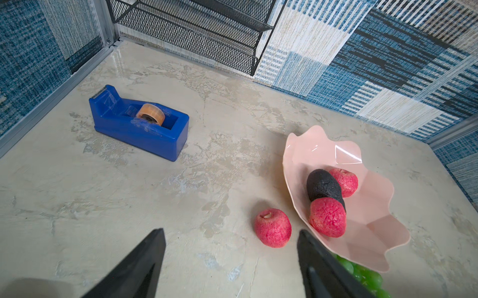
If you guide a person facing the camera toward the fruit bowl at [376, 232] by clock directions, with 12 straight ahead, is it closer to 9 o'clock or 3 o'clock?
9 o'clock
After giving the photo a quarter turn to the left, is the gripper above or below the red apple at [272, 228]?
below
